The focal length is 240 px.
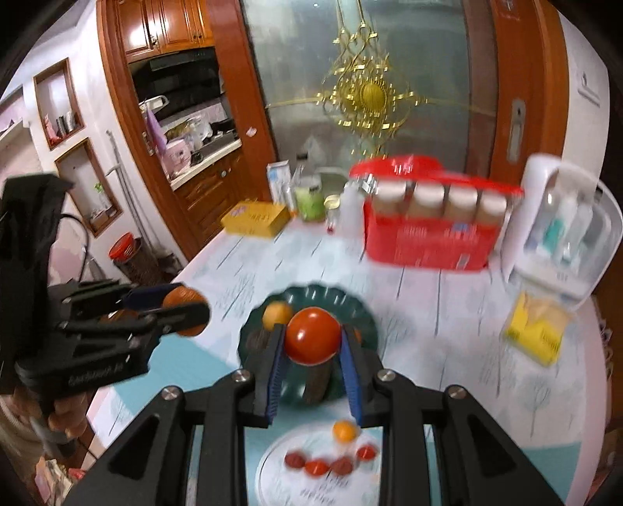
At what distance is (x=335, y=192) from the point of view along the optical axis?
604mm

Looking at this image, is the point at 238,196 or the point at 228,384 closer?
the point at 228,384

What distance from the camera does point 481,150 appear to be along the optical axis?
0.411m

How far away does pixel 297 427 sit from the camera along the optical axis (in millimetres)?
300

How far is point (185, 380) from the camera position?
0.370m

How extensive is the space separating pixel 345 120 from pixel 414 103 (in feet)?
0.602

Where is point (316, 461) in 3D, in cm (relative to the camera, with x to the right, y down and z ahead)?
(0.6, 25.8, 24.1)

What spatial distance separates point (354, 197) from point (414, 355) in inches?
14.00

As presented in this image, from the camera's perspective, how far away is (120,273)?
1189 millimetres

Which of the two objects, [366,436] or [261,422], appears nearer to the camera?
[261,422]

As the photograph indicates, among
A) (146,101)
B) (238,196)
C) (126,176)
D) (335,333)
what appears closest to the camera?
(335,333)

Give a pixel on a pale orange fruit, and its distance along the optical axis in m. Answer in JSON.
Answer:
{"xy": [275, 314], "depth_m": 0.396}

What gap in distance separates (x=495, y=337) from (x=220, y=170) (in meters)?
1.693

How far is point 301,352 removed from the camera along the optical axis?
0.349 feet

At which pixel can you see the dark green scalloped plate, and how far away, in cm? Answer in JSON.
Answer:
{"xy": [366, 311], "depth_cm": 40.1}

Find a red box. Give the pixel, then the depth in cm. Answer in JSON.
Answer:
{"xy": [426, 241], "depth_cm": 40.8}

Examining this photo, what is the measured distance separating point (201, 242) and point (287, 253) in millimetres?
1088

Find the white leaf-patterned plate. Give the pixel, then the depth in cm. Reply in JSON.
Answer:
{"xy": [272, 463], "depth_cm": 25.9}

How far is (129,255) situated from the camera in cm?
107.1

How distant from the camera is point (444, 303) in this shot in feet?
1.333

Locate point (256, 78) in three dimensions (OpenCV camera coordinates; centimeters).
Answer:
(-15.0, -50.8, 47.3)

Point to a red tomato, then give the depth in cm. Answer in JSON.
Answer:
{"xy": [312, 339], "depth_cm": 10.7}
